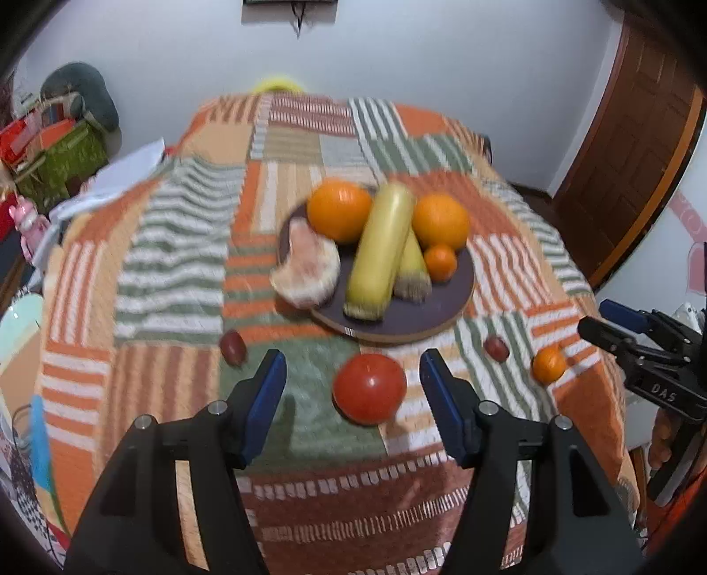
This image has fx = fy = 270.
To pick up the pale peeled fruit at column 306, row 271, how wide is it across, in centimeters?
That'd be about 4.6 centimeters.
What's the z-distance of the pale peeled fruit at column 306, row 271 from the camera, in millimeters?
207 millimeters or so.
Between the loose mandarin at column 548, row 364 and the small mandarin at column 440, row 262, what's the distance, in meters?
Roughly 0.148 meters.
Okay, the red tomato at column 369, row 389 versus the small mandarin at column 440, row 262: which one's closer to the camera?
The red tomato is the nearer one.
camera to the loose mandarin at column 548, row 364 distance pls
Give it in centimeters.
Looks like 20.3 centimeters.
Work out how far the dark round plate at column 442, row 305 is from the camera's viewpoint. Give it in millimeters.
Depth: 233 millimeters.
